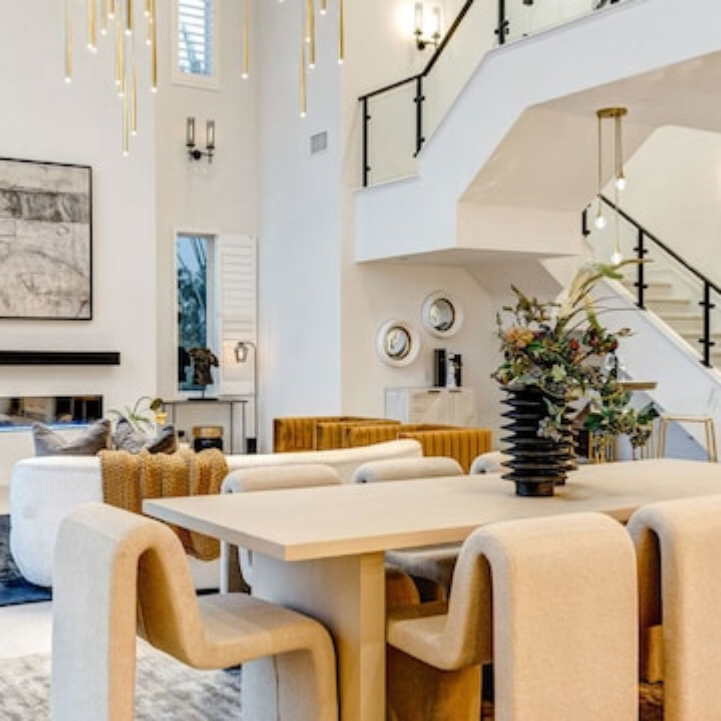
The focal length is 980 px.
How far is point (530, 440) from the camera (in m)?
3.490
